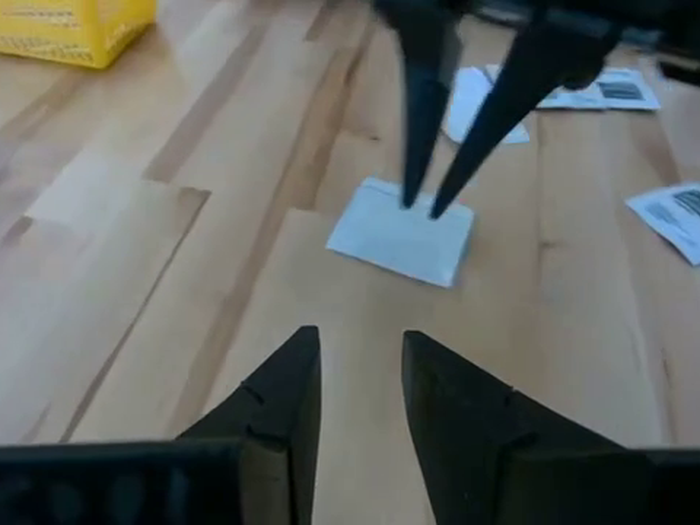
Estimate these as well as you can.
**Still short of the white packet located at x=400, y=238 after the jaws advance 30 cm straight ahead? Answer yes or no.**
No.

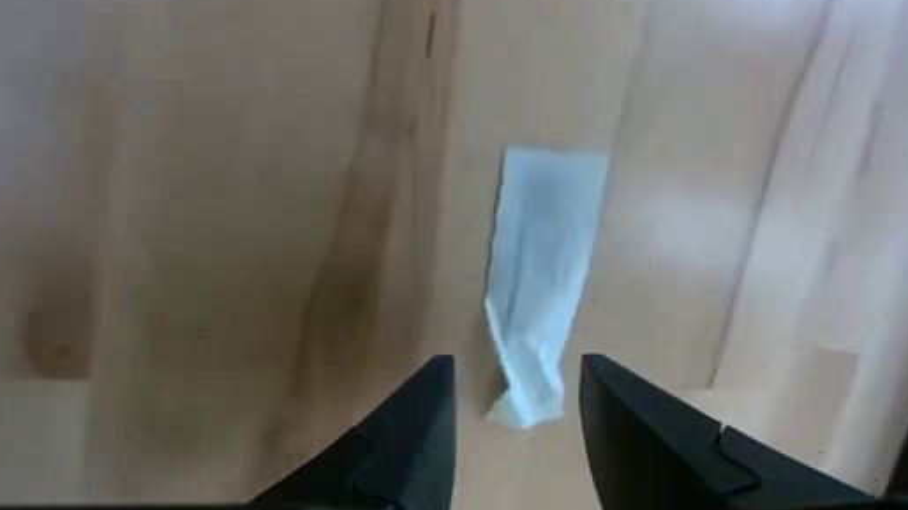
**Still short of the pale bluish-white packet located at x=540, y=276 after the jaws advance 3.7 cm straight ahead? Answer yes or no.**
No.

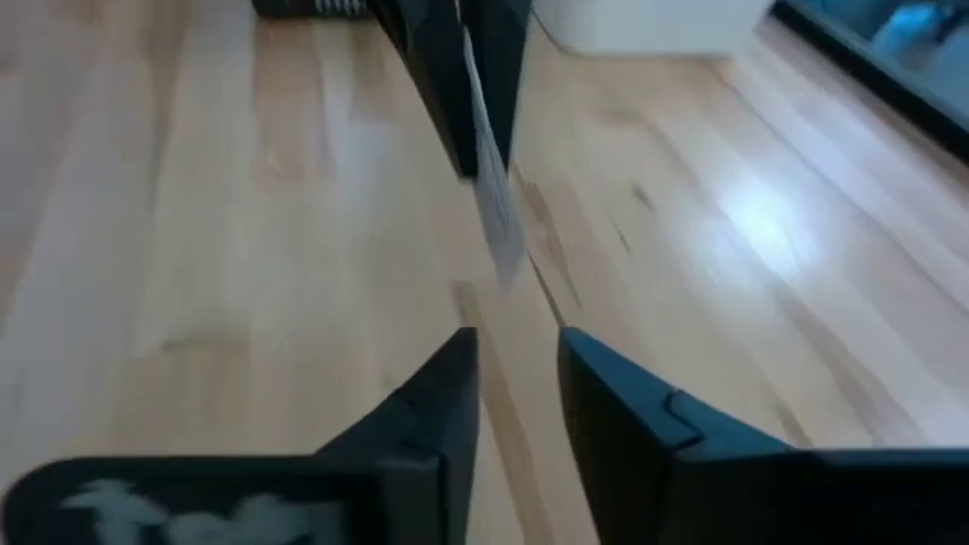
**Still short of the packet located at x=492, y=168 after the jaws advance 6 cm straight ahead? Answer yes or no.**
No.

